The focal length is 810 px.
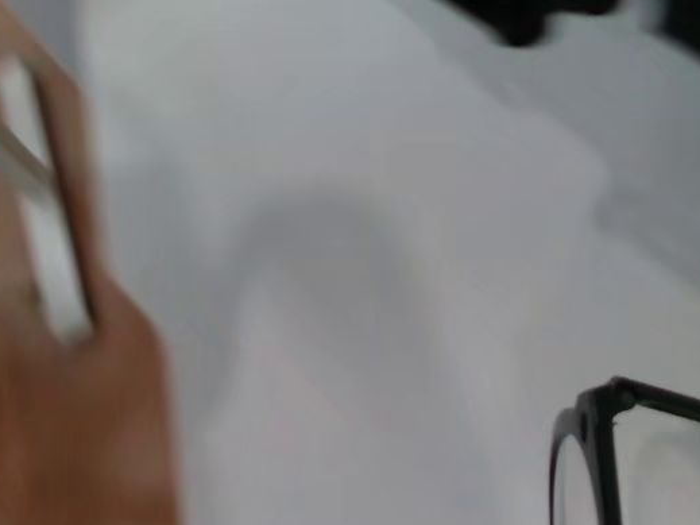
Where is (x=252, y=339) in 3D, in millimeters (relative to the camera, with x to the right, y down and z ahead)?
(-36, 29, 308)

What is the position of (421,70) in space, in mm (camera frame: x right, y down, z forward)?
(30, -79, 336)

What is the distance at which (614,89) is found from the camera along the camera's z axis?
1.020 ft

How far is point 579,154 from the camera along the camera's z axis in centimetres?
30.4

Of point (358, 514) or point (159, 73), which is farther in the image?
point (159, 73)

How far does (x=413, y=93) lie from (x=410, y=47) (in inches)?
0.93

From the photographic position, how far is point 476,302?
11.45 inches

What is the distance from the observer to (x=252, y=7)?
1.238ft

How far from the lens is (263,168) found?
34.0 cm

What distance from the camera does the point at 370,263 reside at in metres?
0.31

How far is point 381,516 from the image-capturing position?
10.64 inches

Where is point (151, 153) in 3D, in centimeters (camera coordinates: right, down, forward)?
(-8.6, -4.8, 35.9)

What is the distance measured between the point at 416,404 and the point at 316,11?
0.605ft

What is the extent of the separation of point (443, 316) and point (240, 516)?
0.10 metres

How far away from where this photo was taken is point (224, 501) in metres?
0.28

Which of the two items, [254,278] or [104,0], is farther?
[104,0]

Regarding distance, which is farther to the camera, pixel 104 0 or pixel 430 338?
pixel 104 0

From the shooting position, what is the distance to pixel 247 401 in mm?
299

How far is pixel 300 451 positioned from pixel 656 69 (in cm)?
19.6

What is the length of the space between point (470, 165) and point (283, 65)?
10.0 cm

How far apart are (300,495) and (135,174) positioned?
0.16 metres
